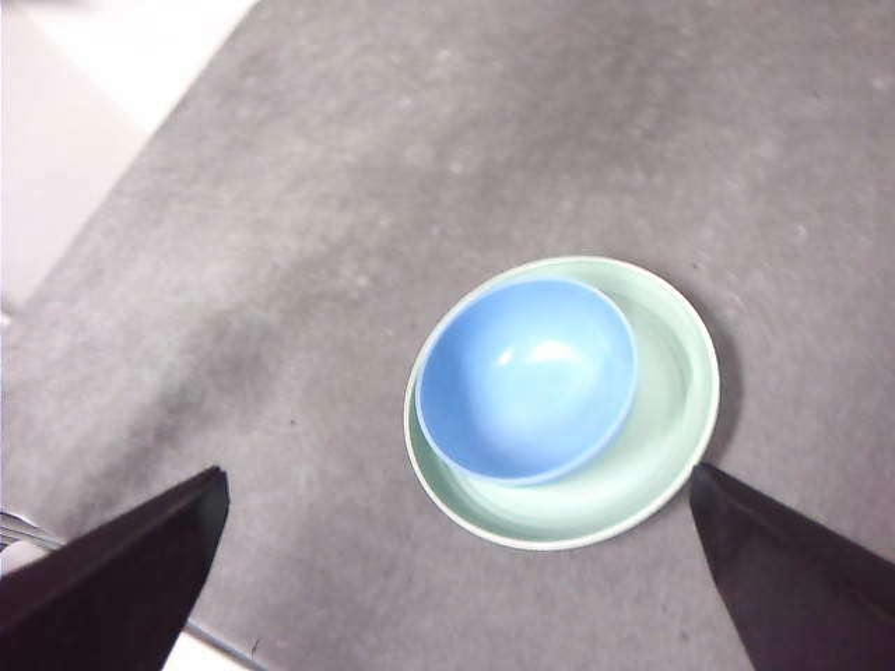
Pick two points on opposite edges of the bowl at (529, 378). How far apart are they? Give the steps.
Physical size ≈ 13.1 cm
Edges: (418, 381), (635, 381)
Size in the image = 635 − 418 = 217 px
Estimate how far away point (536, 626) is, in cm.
35.1
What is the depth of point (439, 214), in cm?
54.8
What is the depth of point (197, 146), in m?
0.786
